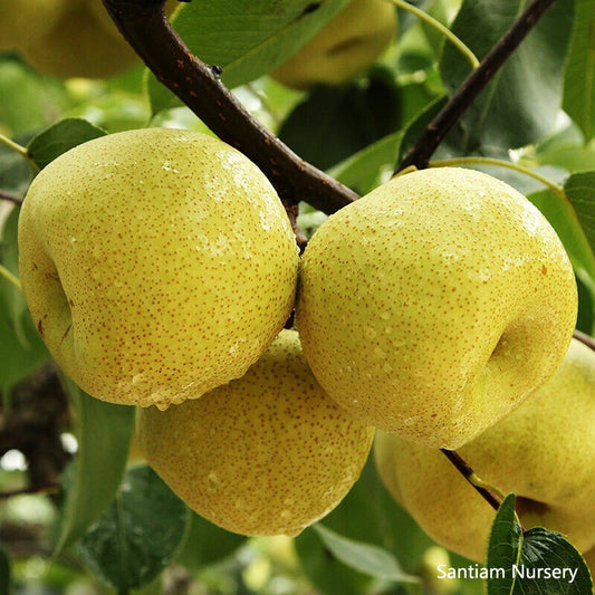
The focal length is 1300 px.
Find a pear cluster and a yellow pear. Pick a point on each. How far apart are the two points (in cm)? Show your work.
Pear cluster: at (224, 298), depth ~ 36.2 cm
Yellow pear: at (155, 265), depth ~ 35.4 cm
Gap across the image ~ 2.1 cm
Depth gap = 36.2 - 35.4 = 0.8 cm
Total distance = sqrt(gap across the image**2 + depth gap**2) = sqrt(2.1**2 + 0.8**2) = 2.2 cm
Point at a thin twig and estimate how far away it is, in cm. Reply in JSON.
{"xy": [470, 476], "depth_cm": 40.3}
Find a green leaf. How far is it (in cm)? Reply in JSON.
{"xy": [95, 461], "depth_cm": 47.6}
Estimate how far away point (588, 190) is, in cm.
46.8
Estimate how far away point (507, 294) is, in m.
0.366
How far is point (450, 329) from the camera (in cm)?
36.0
